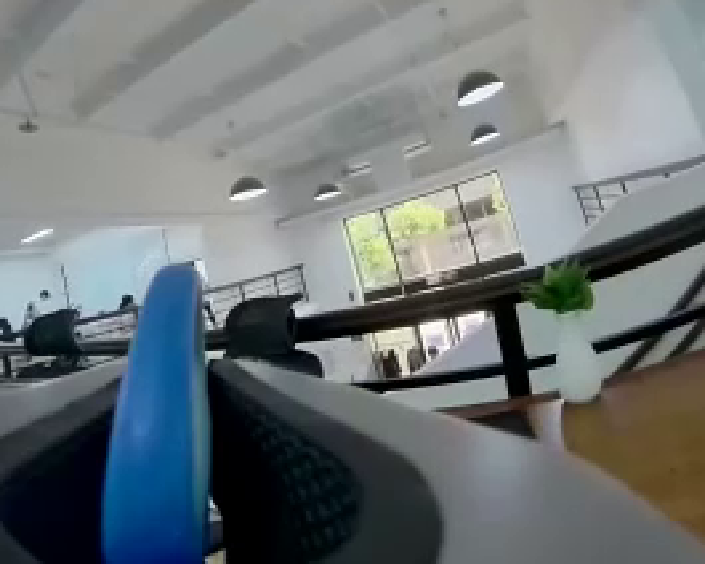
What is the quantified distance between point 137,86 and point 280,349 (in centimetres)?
425.2

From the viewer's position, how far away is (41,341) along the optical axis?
1.276 metres

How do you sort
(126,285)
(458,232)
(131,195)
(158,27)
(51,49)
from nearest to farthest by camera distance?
(51,49), (158,27), (131,195), (126,285), (458,232)

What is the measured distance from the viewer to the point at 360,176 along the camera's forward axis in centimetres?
725.8

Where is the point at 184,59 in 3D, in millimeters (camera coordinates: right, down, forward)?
(-1741, -2445, 3727)

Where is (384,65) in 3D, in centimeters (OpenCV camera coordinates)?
(61.9, -299.6, 539.6)

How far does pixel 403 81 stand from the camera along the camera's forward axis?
18.564 ft

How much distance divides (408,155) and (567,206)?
2.676 metres

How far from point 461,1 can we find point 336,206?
158.22 inches

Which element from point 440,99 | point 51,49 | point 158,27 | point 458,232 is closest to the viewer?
point 51,49

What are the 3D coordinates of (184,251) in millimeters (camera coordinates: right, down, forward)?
(-2674, -421, 6220)

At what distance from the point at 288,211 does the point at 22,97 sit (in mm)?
5002

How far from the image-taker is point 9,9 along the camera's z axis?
1880 mm

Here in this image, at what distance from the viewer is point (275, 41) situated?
409.3 cm

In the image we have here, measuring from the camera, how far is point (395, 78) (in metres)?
5.502

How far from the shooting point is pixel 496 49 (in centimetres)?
537.7

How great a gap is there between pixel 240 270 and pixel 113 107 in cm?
358.3

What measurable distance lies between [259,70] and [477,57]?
319.0 cm

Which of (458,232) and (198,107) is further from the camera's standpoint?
(458,232)

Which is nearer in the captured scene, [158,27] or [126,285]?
[158,27]

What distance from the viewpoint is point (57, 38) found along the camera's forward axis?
2.518 meters

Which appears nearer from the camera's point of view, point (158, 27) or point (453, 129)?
point (158, 27)

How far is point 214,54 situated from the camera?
3879 millimetres
